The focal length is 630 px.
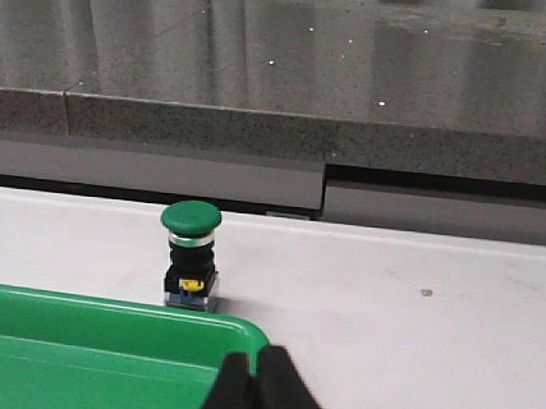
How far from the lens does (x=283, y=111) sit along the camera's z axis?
0.515 meters

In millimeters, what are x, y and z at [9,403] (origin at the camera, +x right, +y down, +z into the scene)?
(-146, 110, 342)

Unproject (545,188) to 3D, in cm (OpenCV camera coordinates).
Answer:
(22.1, -1.3, 52.5)

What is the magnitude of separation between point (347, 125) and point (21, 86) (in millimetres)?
282

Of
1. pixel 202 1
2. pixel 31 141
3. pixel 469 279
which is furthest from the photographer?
pixel 202 1

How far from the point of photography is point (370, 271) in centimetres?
48.7

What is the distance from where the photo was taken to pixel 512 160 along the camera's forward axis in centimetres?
49.8

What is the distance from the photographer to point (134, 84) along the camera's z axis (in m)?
0.566

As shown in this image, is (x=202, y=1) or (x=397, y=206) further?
(x=202, y=1)

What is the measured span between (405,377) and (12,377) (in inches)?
9.17

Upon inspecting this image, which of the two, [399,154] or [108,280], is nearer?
[108,280]

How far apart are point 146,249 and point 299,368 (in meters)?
0.178

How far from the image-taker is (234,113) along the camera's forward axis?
51.5cm

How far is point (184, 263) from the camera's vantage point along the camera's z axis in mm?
394

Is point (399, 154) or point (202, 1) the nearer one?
point (399, 154)

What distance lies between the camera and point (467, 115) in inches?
20.72

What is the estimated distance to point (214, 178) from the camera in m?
0.562

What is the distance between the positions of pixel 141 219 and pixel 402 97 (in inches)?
9.98

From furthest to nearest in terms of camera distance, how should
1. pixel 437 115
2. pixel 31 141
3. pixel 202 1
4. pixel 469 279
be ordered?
pixel 202 1 > pixel 31 141 > pixel 437 115 > pixel 469 279

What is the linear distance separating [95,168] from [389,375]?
1.079 feet

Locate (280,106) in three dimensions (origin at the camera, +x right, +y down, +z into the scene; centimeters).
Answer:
(0.6, -8.1, 52.9)

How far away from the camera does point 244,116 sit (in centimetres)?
51.5

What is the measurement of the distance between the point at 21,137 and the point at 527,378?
0.450 meters
